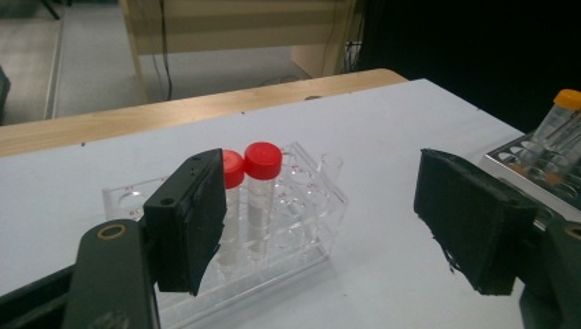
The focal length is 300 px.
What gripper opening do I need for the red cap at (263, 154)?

Roughly 1.9 centimetres

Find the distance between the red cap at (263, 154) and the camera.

Roughly 16.2 centimetres

